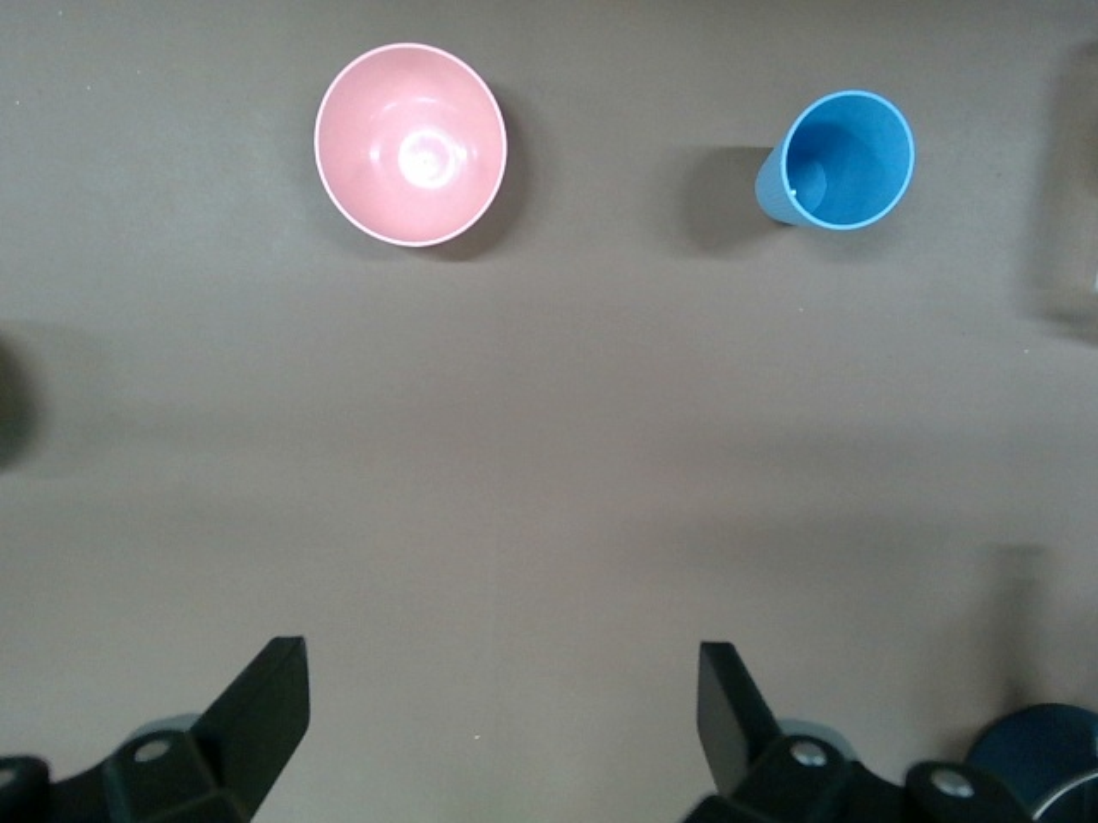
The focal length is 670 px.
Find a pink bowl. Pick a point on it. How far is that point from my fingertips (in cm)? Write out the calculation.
Where the fingertips would meet: at (509, 655), depth ≈ 16.4 cm
Pink bowl: at (409, 141), depth ≈ 50.2 cm
Ahead = object depth − fingertip depth = 50.2 − 16.4 = 33.8 cm
Right of the fingertips ≈ -9.9 cm
Down from the fingertips ≈ -26.7 cm
Distance = √(ahead² + right² + down²) = √(33.8² + (-9.9)² + (-26.7)²) = 44.2 cm
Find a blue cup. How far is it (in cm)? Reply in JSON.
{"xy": [836, 175], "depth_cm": 49.3}
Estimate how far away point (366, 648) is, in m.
0.591
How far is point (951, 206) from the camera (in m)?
0.512
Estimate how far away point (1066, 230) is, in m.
0.514
